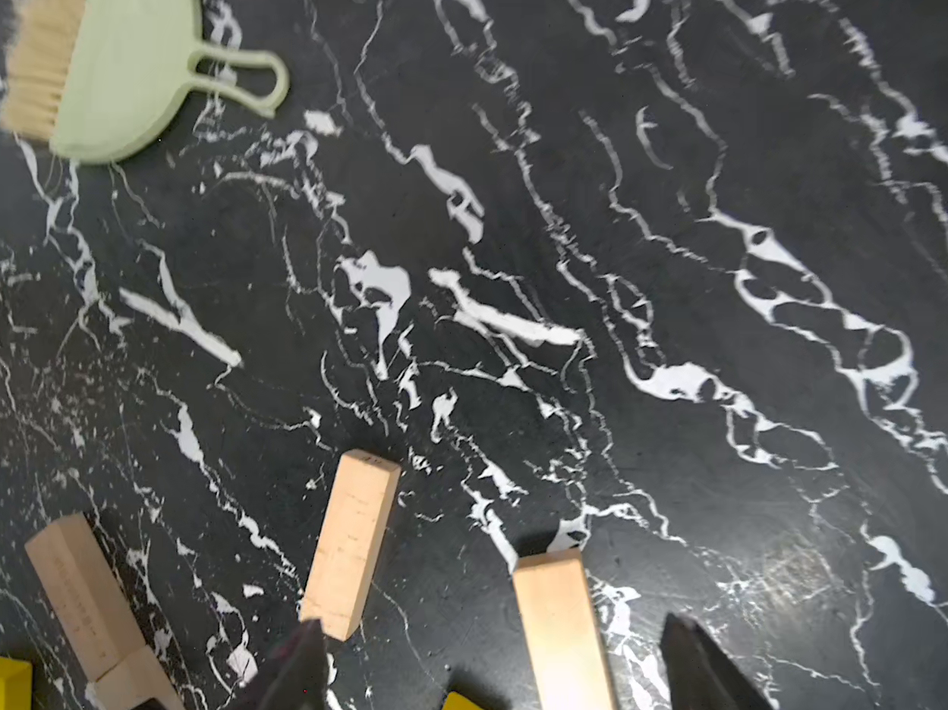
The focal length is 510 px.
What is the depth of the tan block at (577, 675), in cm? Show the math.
True size ≈ 3.0 cm
Edges: (537, 685), (606, 669)
Apparent size = √((606 − 537)² + (685 − 669)²) = 71 px
Distance from the camera = focal length × true size / apparent size = 510 × 3.0 / 71 = 21.5 cm
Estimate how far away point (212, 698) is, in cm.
26.0
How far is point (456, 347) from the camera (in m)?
0.235
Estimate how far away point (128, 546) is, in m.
0.271
